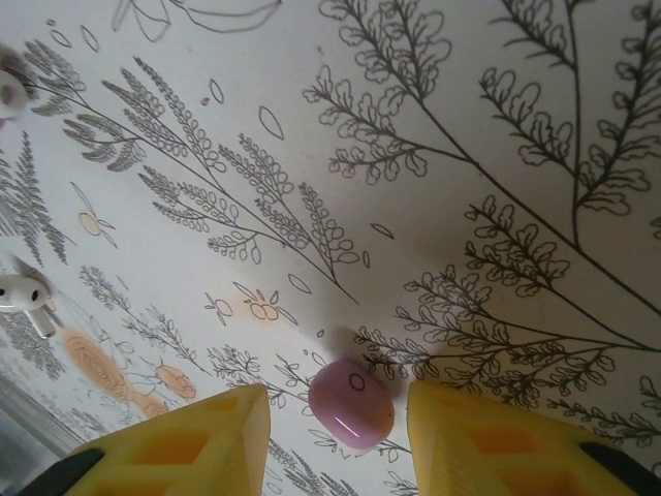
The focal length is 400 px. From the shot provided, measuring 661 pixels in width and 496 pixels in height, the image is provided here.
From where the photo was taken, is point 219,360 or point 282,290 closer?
point 282,290

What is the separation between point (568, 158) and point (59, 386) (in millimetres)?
266

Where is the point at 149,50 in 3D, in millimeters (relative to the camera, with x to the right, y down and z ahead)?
(-38, -40, 81)

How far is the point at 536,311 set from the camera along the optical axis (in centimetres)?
7.1

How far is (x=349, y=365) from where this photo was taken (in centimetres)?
9.8

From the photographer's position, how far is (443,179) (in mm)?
67

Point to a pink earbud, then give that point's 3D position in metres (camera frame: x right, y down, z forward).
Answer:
(352,405), at (0.004, 0.036, 0.092)

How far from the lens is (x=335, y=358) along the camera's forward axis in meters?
0.102

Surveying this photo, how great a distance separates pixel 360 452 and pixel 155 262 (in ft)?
0.268

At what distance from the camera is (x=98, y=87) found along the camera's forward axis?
0.093m

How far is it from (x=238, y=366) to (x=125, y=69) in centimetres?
8.6

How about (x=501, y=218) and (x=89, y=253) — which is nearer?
(x=501, y=218)

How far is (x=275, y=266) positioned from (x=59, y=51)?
0.071m

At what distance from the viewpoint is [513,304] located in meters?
0.072

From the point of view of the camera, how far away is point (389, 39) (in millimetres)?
60

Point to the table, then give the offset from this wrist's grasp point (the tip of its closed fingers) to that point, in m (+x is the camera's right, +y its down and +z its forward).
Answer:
[465,156], offset (0.020, -0.050, -0.030)

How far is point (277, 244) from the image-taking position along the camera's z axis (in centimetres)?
9.2

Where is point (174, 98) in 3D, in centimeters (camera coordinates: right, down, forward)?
(-3.4, -3.1, 8.4)

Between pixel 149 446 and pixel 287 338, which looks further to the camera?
pixel 287 338
